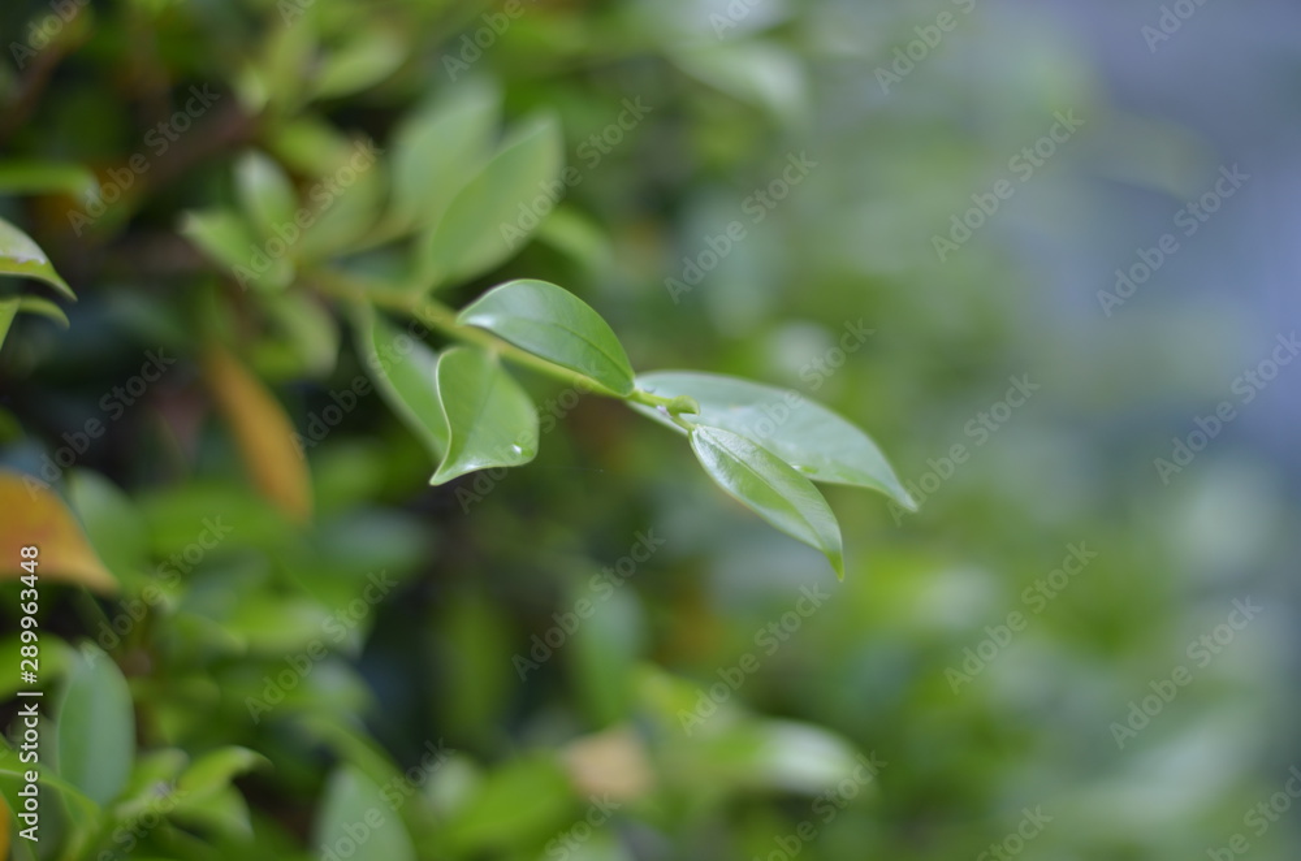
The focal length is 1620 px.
Operator: Range to the orange leaf located at (260, 433)? Use a full sentence.
Robot: The estimated depth of the orange leaf located at (260, 433) from the camera is 323 mm.
Operator: Estimate the actual length of the green leaf located at (781, 428). Use a full sentence.
Robot: The real-world length of the green leaf located at (781, 428) comes to approximately 49 mm.
Operator: Please, the length of the leaf stem located at (449, 324)? Use a full sentence.
Robot: The length of the leaf stem located at (449, 324) is about 66 mm.
